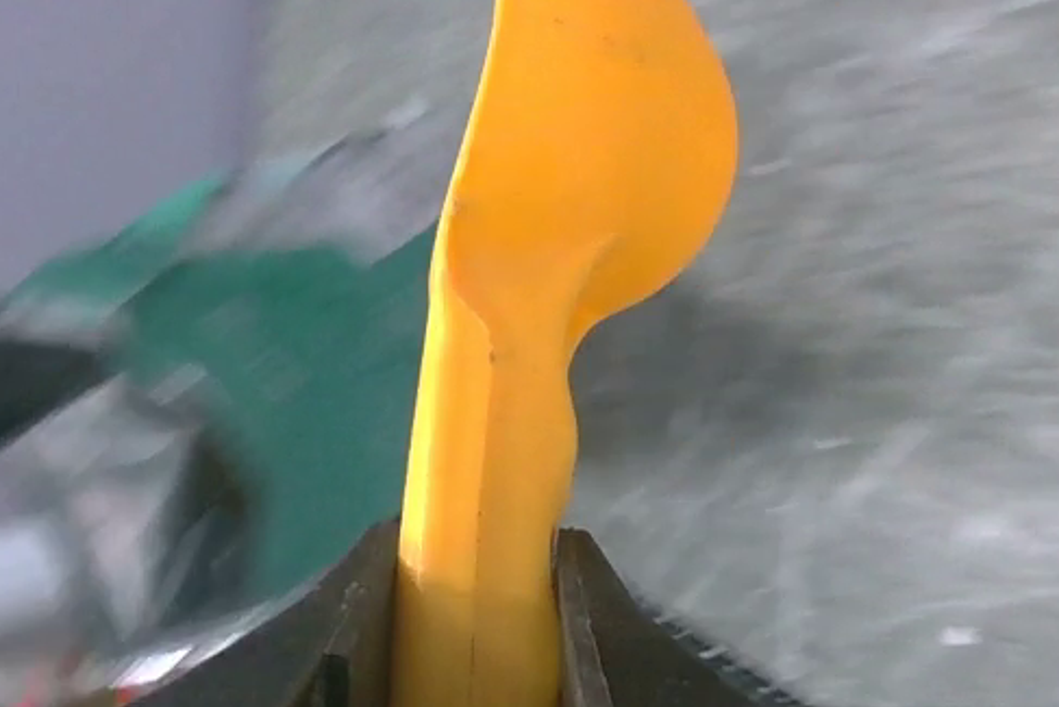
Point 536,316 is 34 cm above the floor.
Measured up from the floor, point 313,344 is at 24 cm.
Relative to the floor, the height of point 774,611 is 0 cm.
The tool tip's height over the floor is 34 cm.
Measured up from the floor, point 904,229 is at 0 cm.
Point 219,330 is 27 cm above the floor.
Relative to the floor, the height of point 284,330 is 25 cm.
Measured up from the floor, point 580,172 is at 33 cm.
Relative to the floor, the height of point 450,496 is 36 cm.
